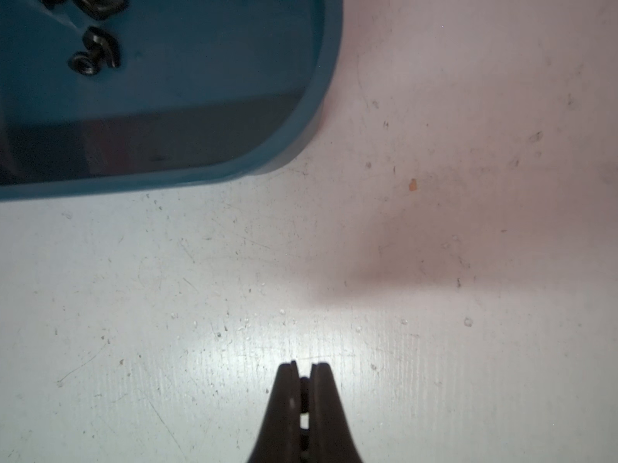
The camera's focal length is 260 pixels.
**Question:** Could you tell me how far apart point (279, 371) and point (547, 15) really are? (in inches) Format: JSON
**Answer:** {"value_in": 8.2}

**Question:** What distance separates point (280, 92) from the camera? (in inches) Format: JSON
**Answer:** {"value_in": 6.1}

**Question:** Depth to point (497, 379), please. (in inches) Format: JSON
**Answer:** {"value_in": 5.9}

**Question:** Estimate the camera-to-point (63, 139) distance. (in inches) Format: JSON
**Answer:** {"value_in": 7.0}

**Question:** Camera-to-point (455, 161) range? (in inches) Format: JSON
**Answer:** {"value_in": 5.7}

